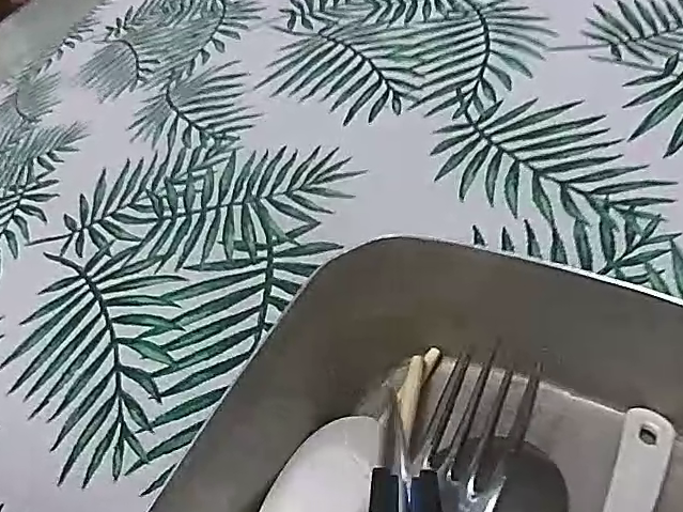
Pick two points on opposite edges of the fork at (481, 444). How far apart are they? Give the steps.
True span ≈ 2.7 cm
Opposite edges: (429, 421), (512, 458)
Span in pixels = sqrt((512 - 429)^2 + (458 - 421)^2) = 91 px
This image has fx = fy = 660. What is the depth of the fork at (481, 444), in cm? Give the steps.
Distance from the camera = focal length * true span / span in pixels = 660 * 2.7 / 91 = 19.6 cm
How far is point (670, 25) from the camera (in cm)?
31.3
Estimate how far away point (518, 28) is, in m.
0.335
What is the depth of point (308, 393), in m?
0.183
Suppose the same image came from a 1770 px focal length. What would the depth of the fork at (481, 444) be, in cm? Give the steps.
Distance from the camera = focal length * true span / span in pixels = 1770 * 2.7 / 91 = 52.5 cm
